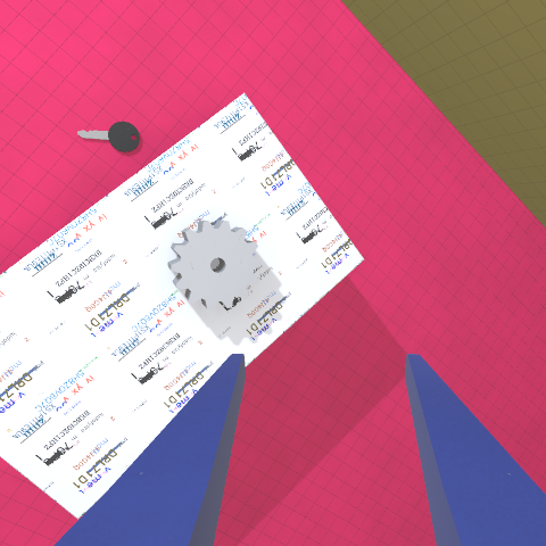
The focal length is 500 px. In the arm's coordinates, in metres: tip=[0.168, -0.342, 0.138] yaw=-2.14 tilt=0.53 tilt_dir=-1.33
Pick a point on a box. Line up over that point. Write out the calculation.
Box: pixel (120, 316)
Going straight down, the gripper lands at: (203, 274)
Offset right in the picture ≈ -0.049 m
Offset up in the picture ≈ -0.028 m
Picture right, in the arm's axes = (cos(yaw), sin(yaw)) = (cos(-2.14), sin(-2.14)) = (-0.539, -0.842)
Picture up, in the arm's axes = (-sin(yaw), cos(yaw)) = (0.842, -0.539)
Move = offset right * picture right + offset up * picture up = -0.049 * (-0.539, -0.842) + (-0.028) * (0.842, -0.539) = (0.003, 0.056) m
Goal = tip + move = (0.168, -0.342) + (0.003, 0.056) = (0.171, -0.286) m
Length of the move = sqrt(0.003^2 + 0.056^2) = 0.056 m
Lined up to begin with (within 0.02 m)? 0.056 >= 0.02, so no
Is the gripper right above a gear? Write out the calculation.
Gear: pixel (228, 269)
Going straight down, the gripper lands at: (203, 274)
Offset right in the picture ≈ 0.015 m
Offset up in the picture ≈ 0.002 m
Picture right, in the arm's axes = (cos(yaw), sin(yaw)) = (cos(-2.14), sin(-2.14)) = (-0.539, -0.842)
Picture up, in the arm's axes = (-sin(yaw), cos(yaw)) = (0.842, -0.539)
Move = offset right * picture right + offset up * picture up = 0.015 * (-0.539, -0.842) + 0.002 * (0.842, -0.539) = (-0.006, -0.014) m
Goal = tip + move = (0.168, -0.342) + (-0.006, -0.014) = (0.162, -0.356) m
Length of the move = sqrt((-0.006)^2 + (-0.014)^2) = 0.015 m
Lined up (within 0.02 m)? 0.015 < 0.02, so yes
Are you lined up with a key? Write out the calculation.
Key: pixel (116, 135)
Going straight down, the gripper lands at: (203, 274)
Offset right in the picture ≈ -0.046 m
Offset up in the picture ≈ 0.095 m
Picture right, in the arm's axes = (cos(yaw), sin(yaw)) = (cos(-2.14), sin(-2.14)) = (-0.539, -0.842)
Picture up, in the arm's axes = (-sin(yaw), cos(yaw)) = (0.842, -0.539)
Move = offset right * picture right + offset up * picture up = -0.046 * (-0.539, -0.842) + 0.095 * (0.842, -0.539) = (0.105, -0.012) m
Goal = tip + move = (0.168, -0.342) + (0.105, -0.012) = (0.273, -0.354) m
Length of the move = sqrt(0.105^2 + (-0.012)^2) = 0.106 m
Lined up (within 0.02 m)? 0.106 >= 0.02, so no
